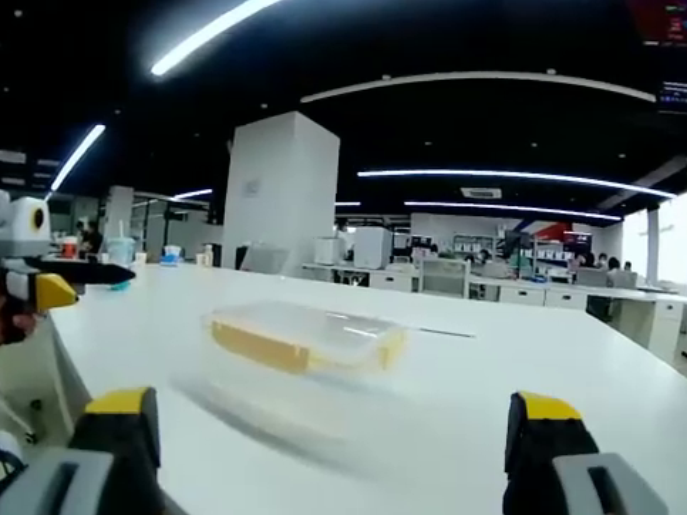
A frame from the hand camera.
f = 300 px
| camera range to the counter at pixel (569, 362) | 38.7 cm |
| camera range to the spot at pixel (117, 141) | 381.8 cm |
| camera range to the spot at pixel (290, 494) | 14.6 cm |
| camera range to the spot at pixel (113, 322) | 43.3 cm |
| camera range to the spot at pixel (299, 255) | 344.8 cm |
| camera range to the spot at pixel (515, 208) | 535.1 cm |
